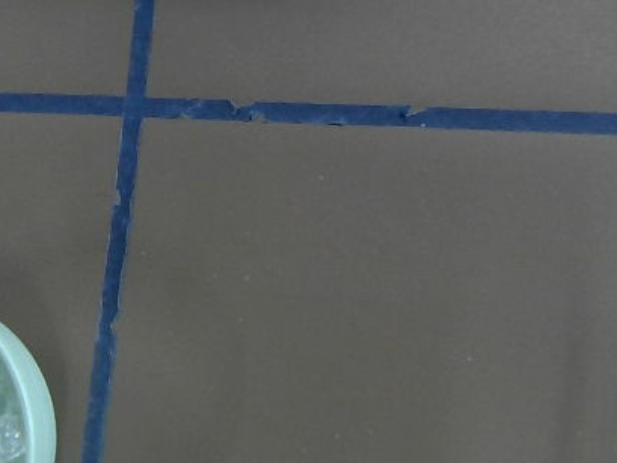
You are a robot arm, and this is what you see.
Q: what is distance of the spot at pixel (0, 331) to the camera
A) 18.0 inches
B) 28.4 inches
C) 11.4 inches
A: C
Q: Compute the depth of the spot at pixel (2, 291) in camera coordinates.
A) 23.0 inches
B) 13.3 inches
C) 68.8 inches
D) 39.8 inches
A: B
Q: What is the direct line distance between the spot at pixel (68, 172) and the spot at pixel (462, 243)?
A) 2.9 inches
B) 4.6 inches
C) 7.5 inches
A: C
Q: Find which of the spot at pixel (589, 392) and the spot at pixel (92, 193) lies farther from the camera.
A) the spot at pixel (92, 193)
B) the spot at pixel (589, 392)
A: A
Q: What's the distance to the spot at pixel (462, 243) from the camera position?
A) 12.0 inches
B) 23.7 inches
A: A
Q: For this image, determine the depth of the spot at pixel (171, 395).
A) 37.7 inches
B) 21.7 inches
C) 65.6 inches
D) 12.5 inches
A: D
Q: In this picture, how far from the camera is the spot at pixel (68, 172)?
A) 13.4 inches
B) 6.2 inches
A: A
